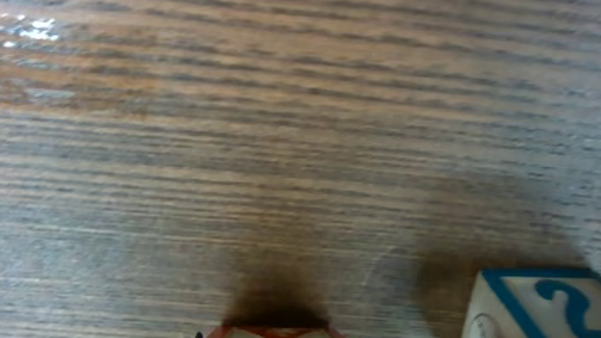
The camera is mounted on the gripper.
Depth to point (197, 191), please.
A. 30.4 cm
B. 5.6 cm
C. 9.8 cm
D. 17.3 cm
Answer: C
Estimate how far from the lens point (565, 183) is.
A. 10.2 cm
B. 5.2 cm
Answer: A
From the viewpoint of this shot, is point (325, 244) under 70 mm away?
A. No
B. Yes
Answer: A
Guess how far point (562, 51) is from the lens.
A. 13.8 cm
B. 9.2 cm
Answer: B
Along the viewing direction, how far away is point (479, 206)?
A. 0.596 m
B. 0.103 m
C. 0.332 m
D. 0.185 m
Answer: B
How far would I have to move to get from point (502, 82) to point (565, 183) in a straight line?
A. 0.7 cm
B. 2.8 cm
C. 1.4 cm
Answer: B
